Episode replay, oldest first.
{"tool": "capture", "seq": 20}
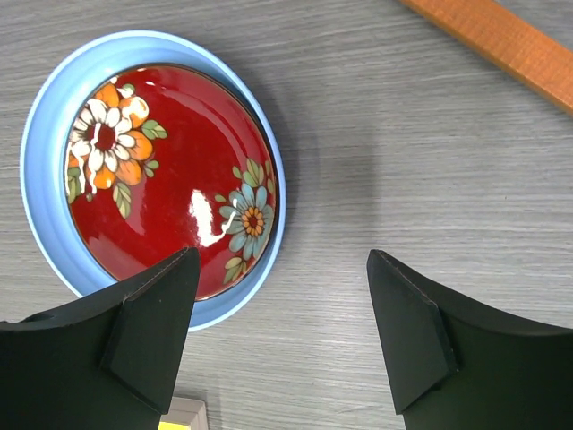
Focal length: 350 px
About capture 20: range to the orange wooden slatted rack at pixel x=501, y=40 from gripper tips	15.0 cm
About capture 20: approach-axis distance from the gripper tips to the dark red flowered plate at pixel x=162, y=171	9.0 cm
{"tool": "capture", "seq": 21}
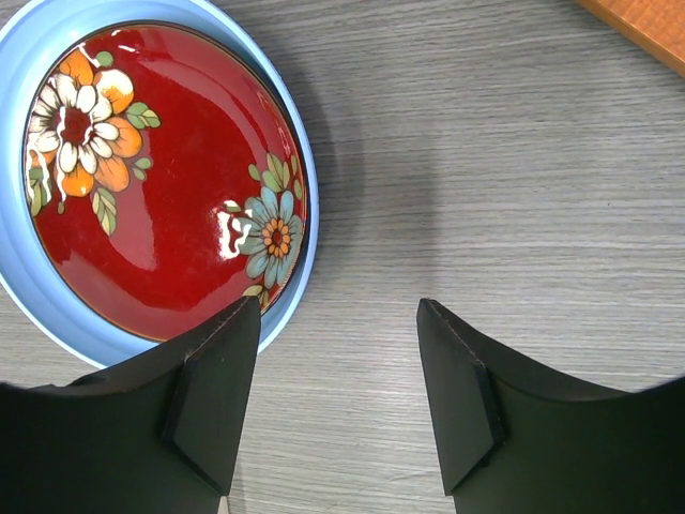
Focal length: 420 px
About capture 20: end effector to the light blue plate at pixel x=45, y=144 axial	11.3 cm
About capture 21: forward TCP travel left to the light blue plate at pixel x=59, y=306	4.8 cm
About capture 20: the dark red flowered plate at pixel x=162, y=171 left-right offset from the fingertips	left 8.2 cm
